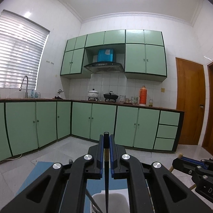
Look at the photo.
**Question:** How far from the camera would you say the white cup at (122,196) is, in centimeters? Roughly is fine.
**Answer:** 14 cm.

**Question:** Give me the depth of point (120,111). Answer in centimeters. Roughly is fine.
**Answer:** 165 cm.

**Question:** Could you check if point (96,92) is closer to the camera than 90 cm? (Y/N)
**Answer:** N.

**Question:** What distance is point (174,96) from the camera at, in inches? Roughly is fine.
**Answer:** 71 in.

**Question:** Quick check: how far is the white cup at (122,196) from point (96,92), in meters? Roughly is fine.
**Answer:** 1.99 m.

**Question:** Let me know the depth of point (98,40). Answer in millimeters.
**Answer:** 1842 mm.

